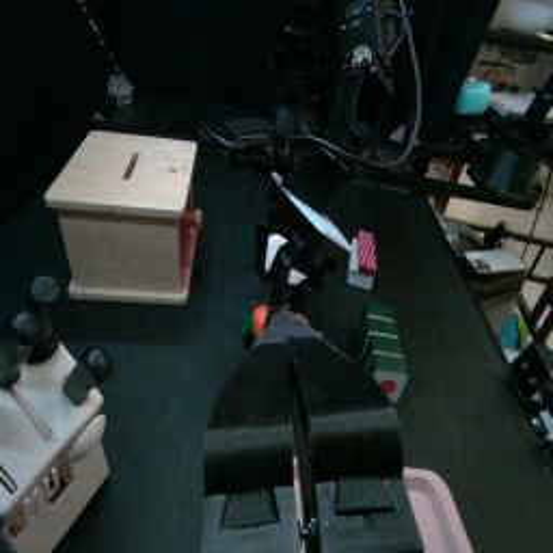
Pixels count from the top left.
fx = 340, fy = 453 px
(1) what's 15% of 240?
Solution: It's 36.
(2) Let me know the depth of the black table at pixel (154, 346). Measure in cm. Digits only.
Solution: 40.3
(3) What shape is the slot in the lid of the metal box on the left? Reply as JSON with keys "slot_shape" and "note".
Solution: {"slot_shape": "narrow straight slit", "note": "the box is light wood, not metal"}
(4) How far does the green block at pixel (385, 346) lie from the point of view of this shot? Measure in cm. Digits only.
Solution: 39.4
(5) Pick the farther one: the wooden box at pixel (128, 212) or pixel (184, 37).
Solution: pixel (184, 37)
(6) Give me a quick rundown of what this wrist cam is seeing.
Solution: A black gripper reaches over a dark tabletop, with a light wooden box with a slotted lid and a pale knife-block-like holder with dark-handled items on the left. Small green and red-and-white blocks sit to the right, and part of a pink tray shows at the bottom. Another dark arm-like mechanism and some cables are at the far side.
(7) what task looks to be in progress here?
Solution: It looks like tabletop manipulation of toy-like objects, but the exact task isn't clear.
